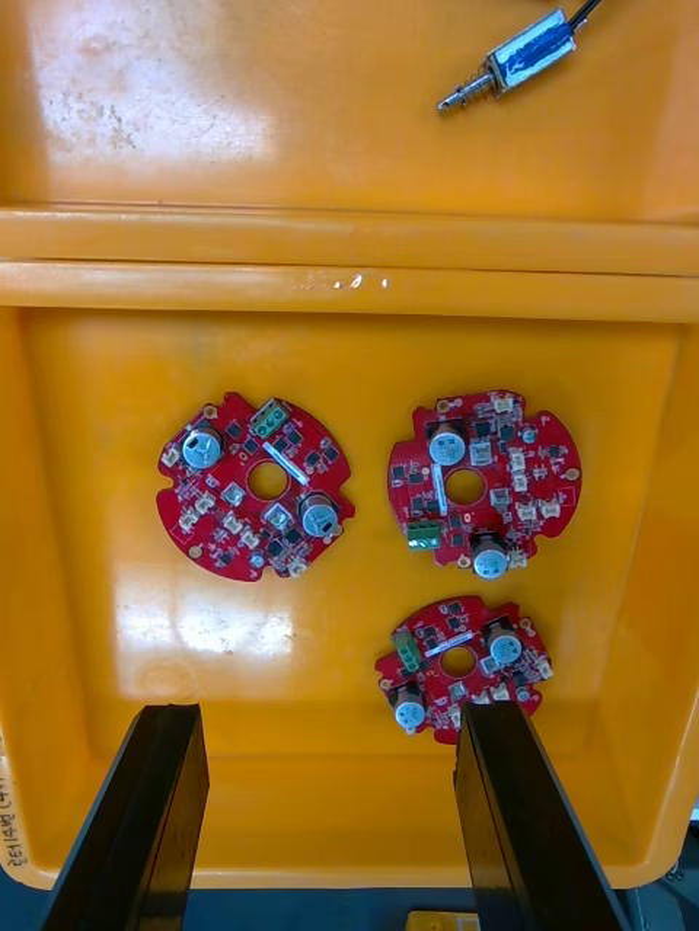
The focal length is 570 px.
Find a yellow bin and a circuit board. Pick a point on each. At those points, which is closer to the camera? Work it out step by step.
Yellow bin: pixel (160, 214), depth ≈ 18.2 cm
Circuit board: pixel (210, 505), depth ≈ 27.3 cm
Comparison: 18.2 < 27.3
Answer: yellow bin
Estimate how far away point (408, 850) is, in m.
0.297
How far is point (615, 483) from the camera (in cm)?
28.6
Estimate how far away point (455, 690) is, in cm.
31.8
